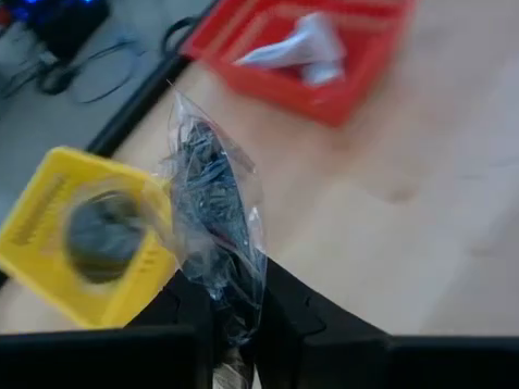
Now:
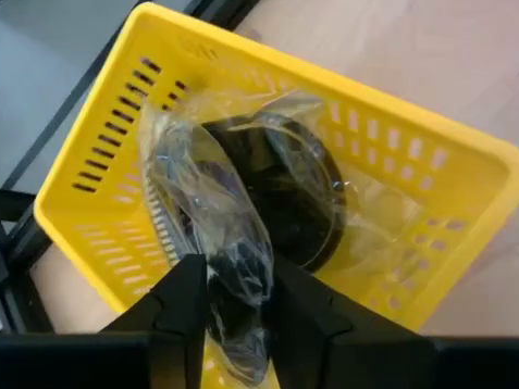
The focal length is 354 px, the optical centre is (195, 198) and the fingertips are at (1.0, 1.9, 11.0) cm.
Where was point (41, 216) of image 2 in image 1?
out of view
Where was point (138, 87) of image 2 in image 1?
[54, 191]
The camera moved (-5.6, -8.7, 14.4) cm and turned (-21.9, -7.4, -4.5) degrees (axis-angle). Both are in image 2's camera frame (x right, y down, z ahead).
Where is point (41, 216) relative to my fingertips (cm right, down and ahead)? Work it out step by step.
In image 1: out of view, so can't triangulate
Depth ≈ 16.6 cm
Right of the camera = (x − centre x) × depth / focal length = (41 − 195) × 16.6 / 354 = -7.2 cm
Down from the camera = (y − centre y) × depth / focal length = (216 − 198) × 16.6 / 354 = 0.8 cm
Offset = (right, down, depth) − fingertips = (-7.2, 0.8, 16.6) − (1.0, 1.9, 11.0) = (-8.2, -1.1, 5.6) cm
Between the fingers? no
